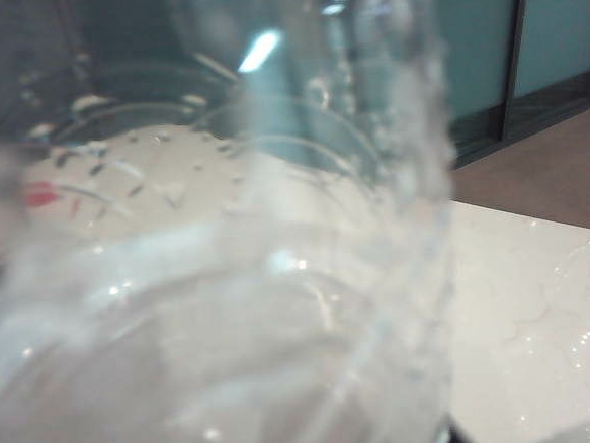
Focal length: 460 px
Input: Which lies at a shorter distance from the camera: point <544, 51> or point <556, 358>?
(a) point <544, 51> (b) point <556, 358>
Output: b
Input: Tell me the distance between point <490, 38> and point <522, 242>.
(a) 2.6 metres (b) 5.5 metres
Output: a
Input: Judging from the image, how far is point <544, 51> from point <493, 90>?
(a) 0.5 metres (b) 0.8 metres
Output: a
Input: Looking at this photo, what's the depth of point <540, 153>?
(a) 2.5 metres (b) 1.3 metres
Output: a
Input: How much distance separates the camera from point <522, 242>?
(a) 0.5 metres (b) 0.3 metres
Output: b
